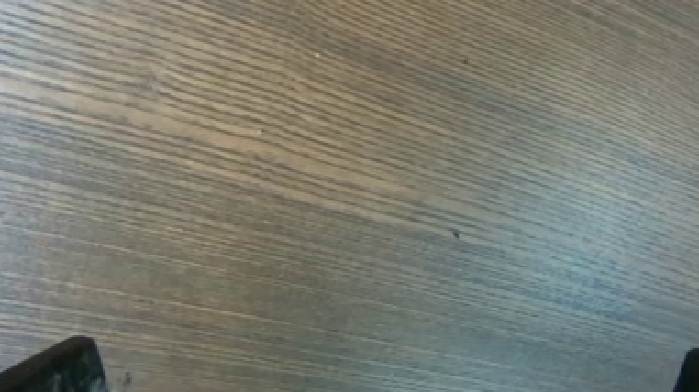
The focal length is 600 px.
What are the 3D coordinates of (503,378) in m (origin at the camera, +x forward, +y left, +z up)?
(0.253, -0.066, -0.077)

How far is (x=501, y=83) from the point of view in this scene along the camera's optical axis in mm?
223

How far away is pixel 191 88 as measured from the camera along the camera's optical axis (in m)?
0.20

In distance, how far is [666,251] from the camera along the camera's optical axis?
261 mm

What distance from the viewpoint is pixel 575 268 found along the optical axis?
250mm

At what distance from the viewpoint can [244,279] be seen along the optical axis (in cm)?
21.6

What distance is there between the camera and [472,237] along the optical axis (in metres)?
0.23

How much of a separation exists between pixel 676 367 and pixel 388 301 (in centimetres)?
15.4

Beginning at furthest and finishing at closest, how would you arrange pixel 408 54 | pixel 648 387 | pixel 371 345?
pixel 648 387, pixel 371 345, pixel 408 54

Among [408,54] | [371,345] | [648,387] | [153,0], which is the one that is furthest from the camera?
[648,387]

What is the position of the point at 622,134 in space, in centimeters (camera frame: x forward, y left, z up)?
(24.1, -11.5, 2.6)

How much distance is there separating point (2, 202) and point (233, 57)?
0.275 feet

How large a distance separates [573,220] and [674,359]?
9.7 centimetres

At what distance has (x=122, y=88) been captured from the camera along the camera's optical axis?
193mm

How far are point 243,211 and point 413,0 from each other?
96mm

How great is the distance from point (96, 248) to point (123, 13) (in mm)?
76

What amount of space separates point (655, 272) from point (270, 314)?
172 millimetres

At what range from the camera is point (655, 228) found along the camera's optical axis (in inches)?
10.08

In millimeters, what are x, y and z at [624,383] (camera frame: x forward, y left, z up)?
(271, -128, -87)

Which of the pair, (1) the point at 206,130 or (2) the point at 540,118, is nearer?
(1) the point at 206,130

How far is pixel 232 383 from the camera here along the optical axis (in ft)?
0.73

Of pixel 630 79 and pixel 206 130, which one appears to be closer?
pixel 206 130

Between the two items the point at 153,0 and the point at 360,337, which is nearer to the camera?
the point at 153,0
